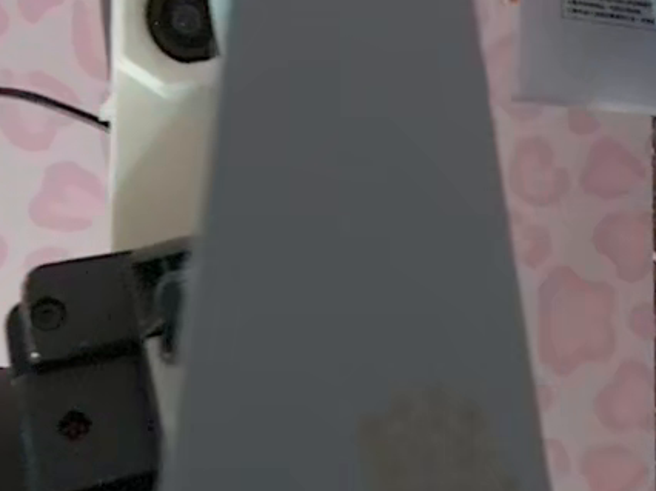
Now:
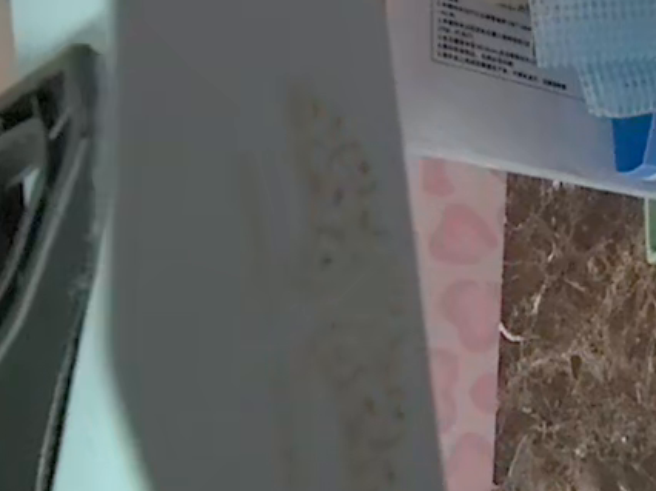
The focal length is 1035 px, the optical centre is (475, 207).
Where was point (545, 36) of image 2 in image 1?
out of view
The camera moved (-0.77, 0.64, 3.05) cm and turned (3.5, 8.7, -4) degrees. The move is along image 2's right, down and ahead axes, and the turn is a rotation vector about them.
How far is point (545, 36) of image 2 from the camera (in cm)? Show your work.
In image 1: out of view, so can't triangulate
Depth by eye ≈ 28.3 cm
